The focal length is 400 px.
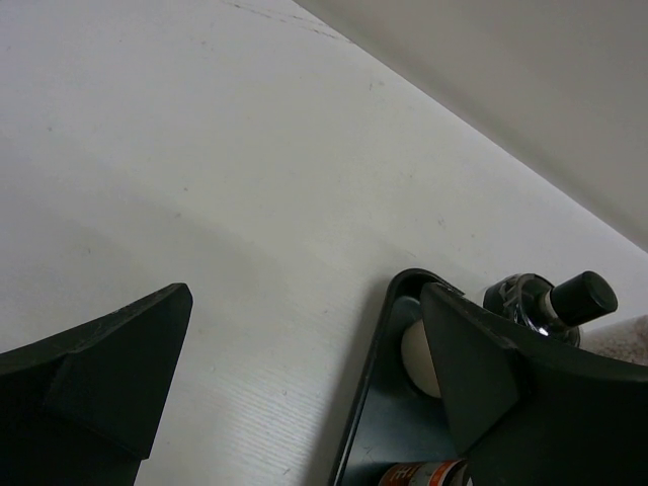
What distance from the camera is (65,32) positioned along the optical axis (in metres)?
0.317

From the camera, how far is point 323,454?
24.9cm

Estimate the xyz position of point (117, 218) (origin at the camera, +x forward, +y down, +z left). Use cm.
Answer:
(26.3, -2.0, 13.3)

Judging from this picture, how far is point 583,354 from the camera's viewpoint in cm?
8.0

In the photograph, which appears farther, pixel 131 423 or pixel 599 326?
pixel 599 326

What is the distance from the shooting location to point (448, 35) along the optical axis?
1.658 feet

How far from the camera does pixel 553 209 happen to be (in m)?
0.535

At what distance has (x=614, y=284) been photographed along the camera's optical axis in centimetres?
51.2

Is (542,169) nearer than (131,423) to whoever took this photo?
No

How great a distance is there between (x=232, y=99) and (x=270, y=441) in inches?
11.38

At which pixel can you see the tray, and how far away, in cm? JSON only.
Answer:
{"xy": [370, 405], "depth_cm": 27.9}

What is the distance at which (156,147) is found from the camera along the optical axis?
0.303 meters

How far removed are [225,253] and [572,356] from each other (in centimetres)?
24.0

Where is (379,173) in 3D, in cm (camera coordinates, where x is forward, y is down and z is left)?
(40.6, -7.7, -6.4)

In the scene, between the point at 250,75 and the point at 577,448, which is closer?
the point at 577,448

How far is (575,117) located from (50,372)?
2.084 feet

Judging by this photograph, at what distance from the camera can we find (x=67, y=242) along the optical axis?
242mm

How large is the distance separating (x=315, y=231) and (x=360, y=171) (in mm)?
99
